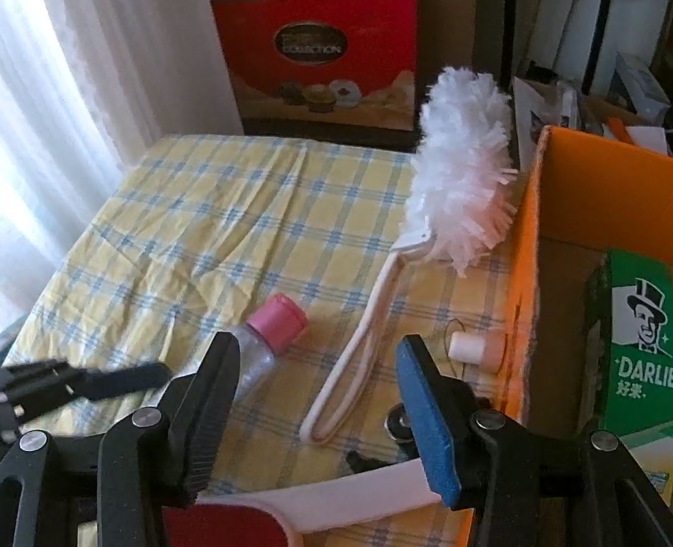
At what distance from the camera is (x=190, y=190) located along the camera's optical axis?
0.332 meters

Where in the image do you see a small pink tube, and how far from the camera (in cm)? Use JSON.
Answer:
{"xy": [476, 345], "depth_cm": 21.5}

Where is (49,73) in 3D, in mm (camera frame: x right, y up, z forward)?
(-285, 194, 285)

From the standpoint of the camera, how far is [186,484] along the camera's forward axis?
0.216ft

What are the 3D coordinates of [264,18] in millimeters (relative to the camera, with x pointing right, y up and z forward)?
(-105, 379, 503)

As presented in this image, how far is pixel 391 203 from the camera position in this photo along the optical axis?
30.4cm

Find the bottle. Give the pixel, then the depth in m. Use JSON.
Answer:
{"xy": [271, 332], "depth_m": 0.222}

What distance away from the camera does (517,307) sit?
195mm

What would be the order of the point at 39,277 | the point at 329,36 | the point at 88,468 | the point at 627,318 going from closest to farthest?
the point at 88,468 → the point at 627,318 → the point at 39,277 → the point at 329,36

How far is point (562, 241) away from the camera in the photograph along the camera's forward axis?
264 mm

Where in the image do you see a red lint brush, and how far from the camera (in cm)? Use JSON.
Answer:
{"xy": [229, 540], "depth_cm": 15.6}

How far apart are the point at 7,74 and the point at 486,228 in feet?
1.490

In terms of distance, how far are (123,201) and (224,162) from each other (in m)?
0.105

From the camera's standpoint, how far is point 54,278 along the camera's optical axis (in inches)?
11.43

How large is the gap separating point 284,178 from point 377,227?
95 millimetres

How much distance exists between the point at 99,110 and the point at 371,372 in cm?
35.6

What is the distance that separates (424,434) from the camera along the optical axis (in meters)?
0.089

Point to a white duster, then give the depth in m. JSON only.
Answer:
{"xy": [463, 170], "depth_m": 0.230}

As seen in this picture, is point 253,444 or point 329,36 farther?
point 329,36

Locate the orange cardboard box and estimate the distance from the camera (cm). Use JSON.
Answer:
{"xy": [651, 183], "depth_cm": 20.0}

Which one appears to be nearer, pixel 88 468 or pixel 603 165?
pixel 88 468

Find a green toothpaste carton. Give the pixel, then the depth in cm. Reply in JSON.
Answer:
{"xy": [638, 339], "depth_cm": 17.4}

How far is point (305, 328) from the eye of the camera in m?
0.251
